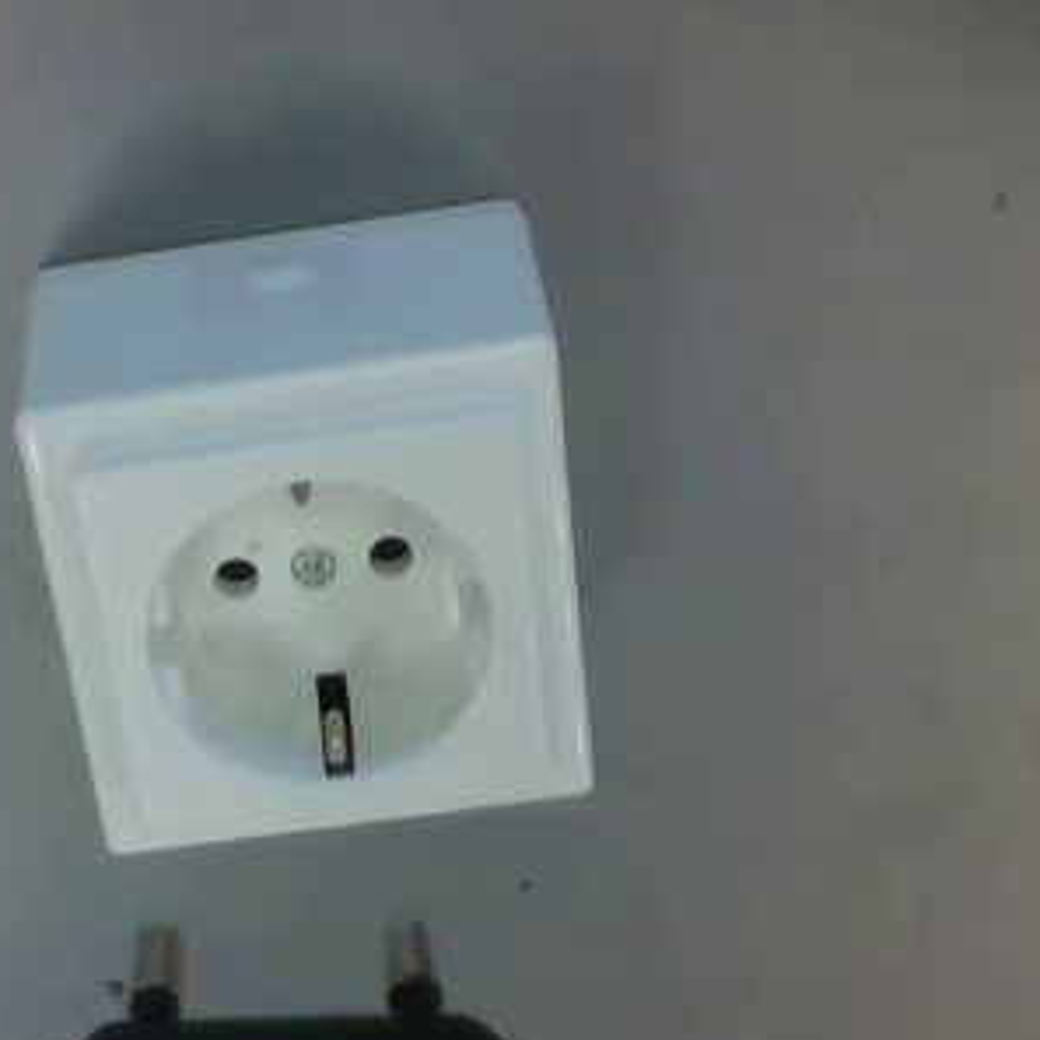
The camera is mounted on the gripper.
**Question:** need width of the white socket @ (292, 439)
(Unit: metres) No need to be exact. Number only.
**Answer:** 0.06

